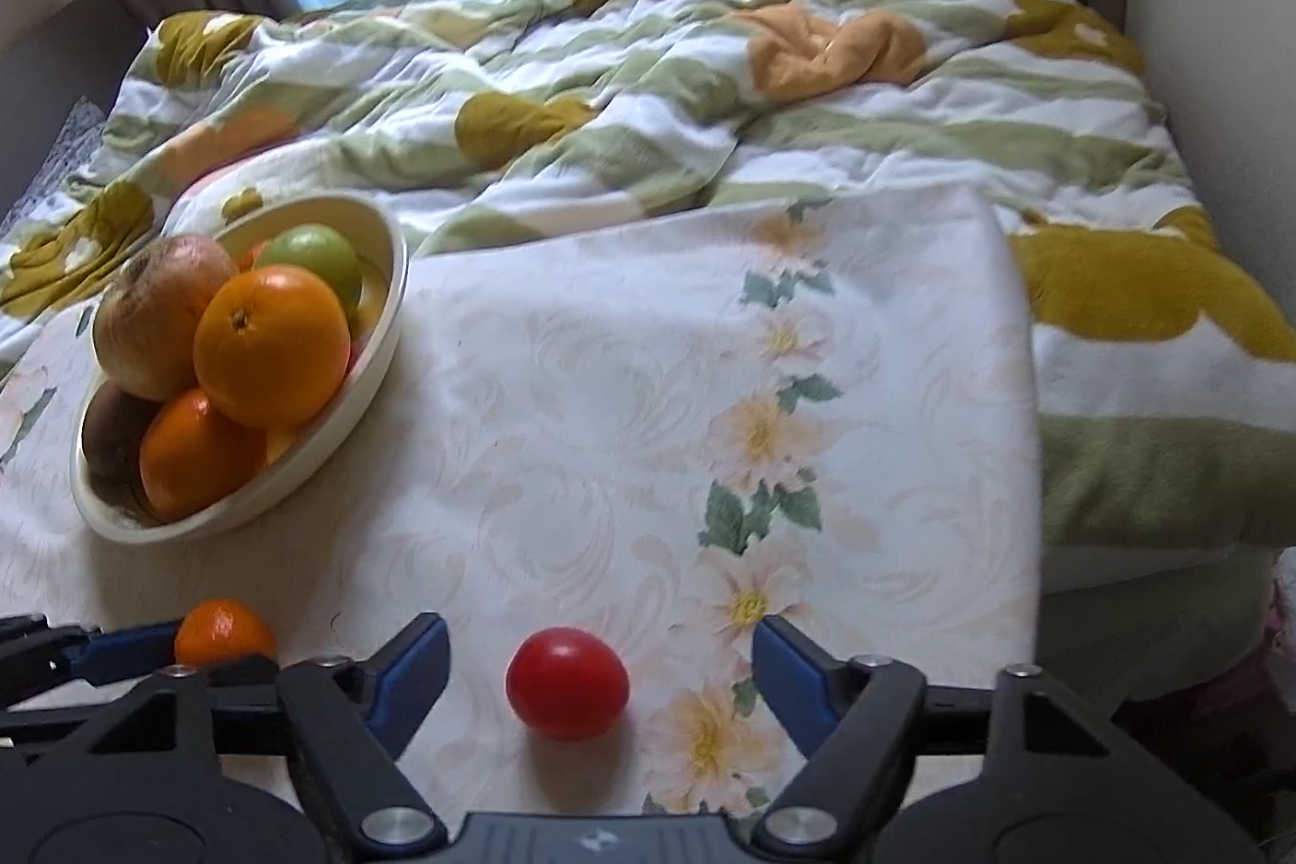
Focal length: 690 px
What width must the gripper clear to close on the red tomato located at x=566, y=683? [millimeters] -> I'd say 33 millimeters.
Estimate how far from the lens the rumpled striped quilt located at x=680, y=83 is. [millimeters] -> About 569 millimeters from the camera.
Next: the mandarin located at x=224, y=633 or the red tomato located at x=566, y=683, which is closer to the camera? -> The closer one is the red tomato.
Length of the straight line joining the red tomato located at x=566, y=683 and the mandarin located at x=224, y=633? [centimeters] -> I'd say 11.5 centimeters.
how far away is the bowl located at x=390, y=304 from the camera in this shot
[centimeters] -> The depth is 24.3 centimeters.
